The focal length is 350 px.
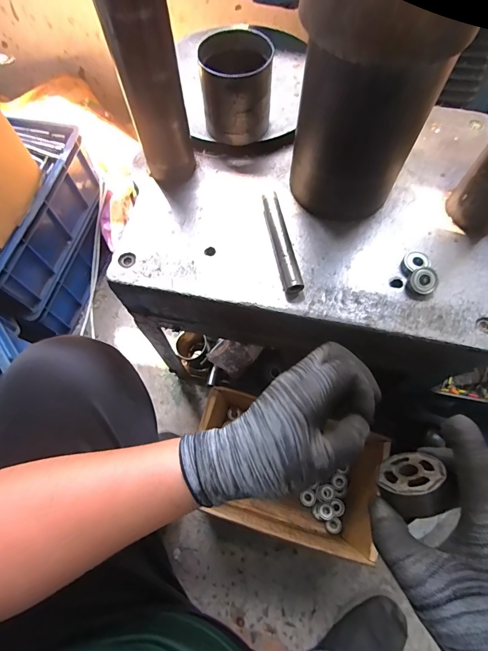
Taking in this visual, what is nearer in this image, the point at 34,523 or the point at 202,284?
the point at 34,523

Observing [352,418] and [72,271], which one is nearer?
[352,418]

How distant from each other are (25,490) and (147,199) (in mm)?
350

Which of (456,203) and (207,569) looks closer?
(456,203)

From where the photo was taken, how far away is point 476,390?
539 millimetres

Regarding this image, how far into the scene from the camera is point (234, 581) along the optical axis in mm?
659

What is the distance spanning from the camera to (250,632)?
2.035 ft

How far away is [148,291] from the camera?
0.422 m

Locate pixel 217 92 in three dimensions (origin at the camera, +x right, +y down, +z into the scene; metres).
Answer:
(-0.031, -0.272, 0.406)

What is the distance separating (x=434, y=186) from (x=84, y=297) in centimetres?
78.1

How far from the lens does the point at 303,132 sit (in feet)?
1.256

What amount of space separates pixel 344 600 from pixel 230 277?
0.641m

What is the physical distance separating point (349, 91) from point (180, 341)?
579mm

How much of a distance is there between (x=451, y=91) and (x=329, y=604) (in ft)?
3.059

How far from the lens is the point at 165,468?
263 millimetres

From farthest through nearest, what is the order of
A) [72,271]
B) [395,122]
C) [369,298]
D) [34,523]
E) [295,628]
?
[72,271], [295,628], [369,298], [395,122], [34,523]

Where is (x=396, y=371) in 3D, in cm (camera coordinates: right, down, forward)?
(24.8, 7.5, 56.4)

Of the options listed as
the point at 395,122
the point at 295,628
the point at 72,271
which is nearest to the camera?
the point at 395,122

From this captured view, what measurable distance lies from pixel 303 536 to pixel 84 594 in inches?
12.59

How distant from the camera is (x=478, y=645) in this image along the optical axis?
208 millimetres

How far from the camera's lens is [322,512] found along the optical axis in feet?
2.160

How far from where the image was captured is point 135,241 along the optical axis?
0.430 metres

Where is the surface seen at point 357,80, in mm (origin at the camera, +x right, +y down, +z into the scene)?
(94, -202, 286)
